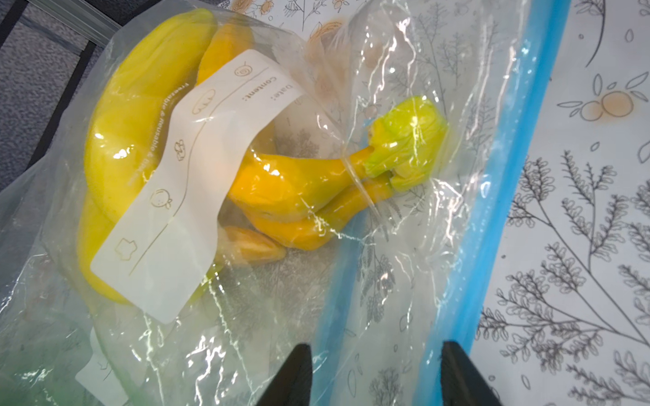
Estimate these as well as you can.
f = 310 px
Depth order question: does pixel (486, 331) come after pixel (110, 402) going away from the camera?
No.

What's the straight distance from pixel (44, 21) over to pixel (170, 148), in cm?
54.1 centimetres.

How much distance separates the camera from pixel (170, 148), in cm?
16.7 centimetres.

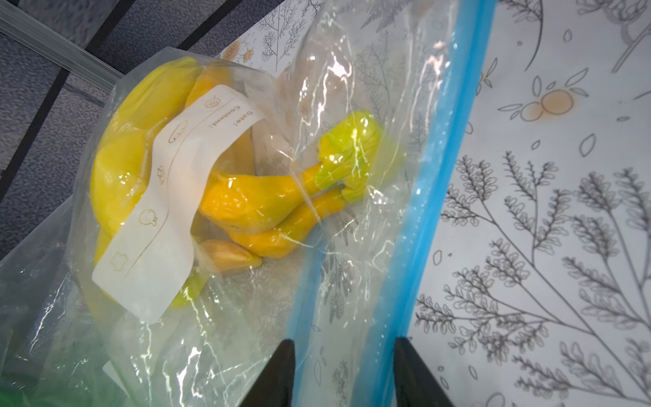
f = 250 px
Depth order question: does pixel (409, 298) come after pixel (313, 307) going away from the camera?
No.

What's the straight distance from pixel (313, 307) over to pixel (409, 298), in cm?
5.9 centimetres.

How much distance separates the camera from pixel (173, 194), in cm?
14.7 centimetres.

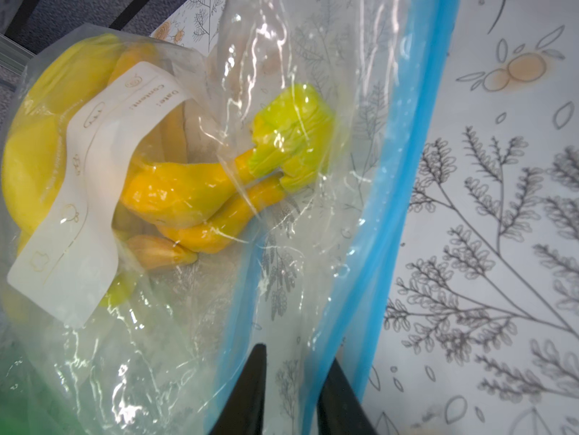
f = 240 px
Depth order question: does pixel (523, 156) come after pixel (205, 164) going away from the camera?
No.

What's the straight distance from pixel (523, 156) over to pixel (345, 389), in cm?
10.3 centimetres.

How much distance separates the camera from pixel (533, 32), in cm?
10.2 centimetres.

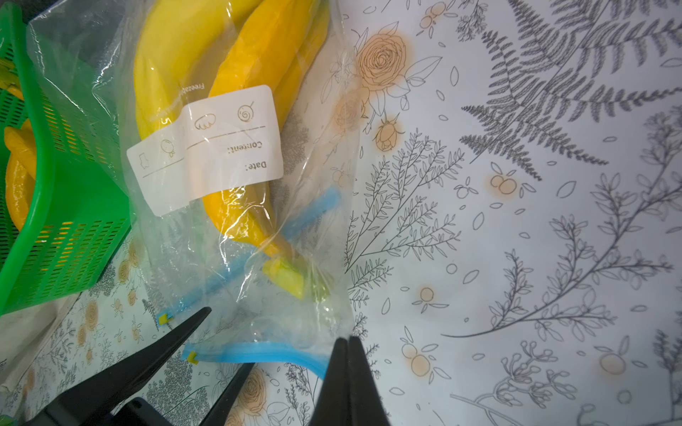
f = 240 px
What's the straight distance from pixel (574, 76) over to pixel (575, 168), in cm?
4.8 centimetres.

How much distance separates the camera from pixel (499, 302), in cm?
13.8 centimetres.

